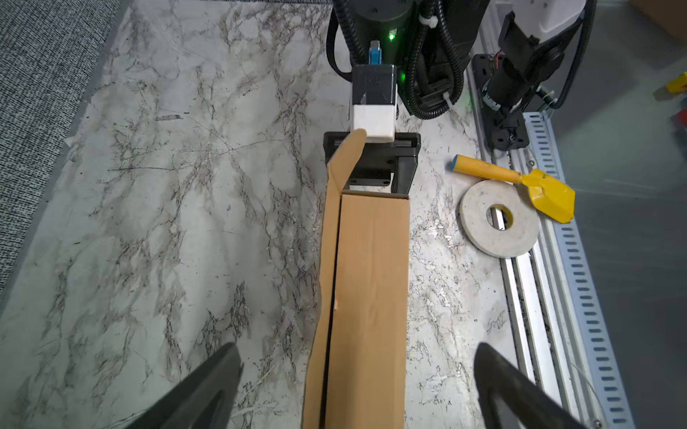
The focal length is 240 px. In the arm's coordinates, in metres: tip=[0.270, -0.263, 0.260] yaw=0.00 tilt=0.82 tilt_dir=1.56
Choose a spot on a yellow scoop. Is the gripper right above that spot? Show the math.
Yellow scoop: pixel (552, 195)
Going straight down, the gripper lands at: (350, 343)
Gap right in the image ≈ 0.313 m
Gap up in the image ≈ 0.177 m
Image right, in the arm's axes = (cos(yaw), sin(yaw)) = (cos(0.00), sin(0.00)) = (1.000, 0.000)
Image up, in the arm's axes = (-sin(yaw), cos(yaw)) = (0.000, 1.000)
Move = gap right × image right + gap up × image up = 0.313 × (1.000, 0.000) + 0.177 × (0.000, 1.000) = (0.313, 0.177) m
New position = tip + move = (0.270, -0.263) + (0.313, 0.177) = (0.583, -0.086) m
Distance to move = √(0.313² + 0.177²) = 0.360 m
Lined up (within 0.02 m)? 0.360 ≥ 0.02, so no
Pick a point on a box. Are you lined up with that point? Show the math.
Box: pixel (356, 364)
Going straight down, the gripper lands at: (350, 343)
Gap right in the image ≈ 0.003 m
Gap up in the image ≈ -0.011 m
Image right, in the arm's axes = (cos(yaw), sin(yaw)) = (cos(0.00), sin(0.00)) = (1.000, 0.000)
Image up, in the arm's axes = (-sin(yaw), cos(yaw)) = (0.000, 1.000)
Move = gap right × image right + gap up × image up = 0.003 × (1.000, 0.000) + (-0.011) × (0.000, 1.000) = (0.003, -0.011) m
New position = tip + move = (0.270, -0.263) + (0.003, -0.011) = (0.273, -0.274) m
Distance to move = √(0.003² + (-0.011)²) = 0.011 m
Lined up (within 0.02 m)? 0.011 < 0.02, so yes
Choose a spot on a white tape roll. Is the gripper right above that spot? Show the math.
White tape roll: pixel (509, 243)
Going straight down, the gripper lands at: (350, 343)
Gap right in the image ≈ 0.240 m
Gap up in the image ≈ 0.110 m
Image right, in the arm's axes = (cos(yaw), sin(yaw)) = (cos(0.00), sin(0.00)) = (1.000, 0.000)
Image up, in the arm's axes = (-sin(yaw), cos(yaw)) = (0.000, 1.000)
Move = gap right × image right + gap up × image up = 0.240 × (1.000, 0.000) + 0.110 × (0.000, 1.000) = (0.240, 0.110) m
New position = tip + move = (0.270, -0.263) + (0.240, 0.110) = (0.510, -0.153) m
Distance to move = √(0.240² + 0.110²) = 0.264 m
Lined up (within 0.02 m)? 0.264 ≥ 0.02, so no
